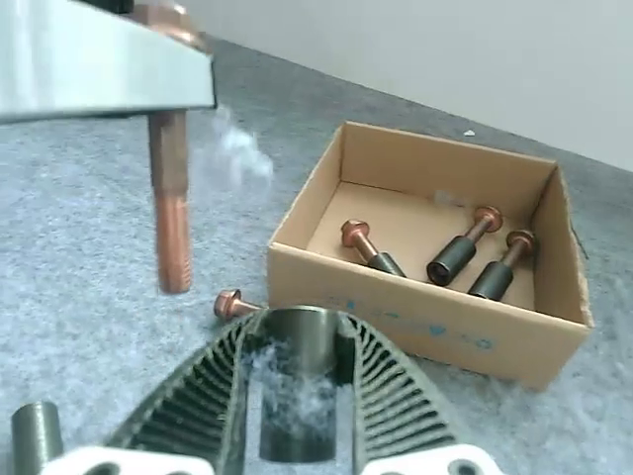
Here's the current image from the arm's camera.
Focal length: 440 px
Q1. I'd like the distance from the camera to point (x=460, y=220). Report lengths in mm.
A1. 331

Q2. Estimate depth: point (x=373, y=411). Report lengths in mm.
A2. 89

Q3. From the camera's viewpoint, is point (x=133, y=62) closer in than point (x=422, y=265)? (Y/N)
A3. Y

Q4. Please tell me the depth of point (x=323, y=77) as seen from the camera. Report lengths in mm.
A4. 530

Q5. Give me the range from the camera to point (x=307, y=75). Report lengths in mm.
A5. 529

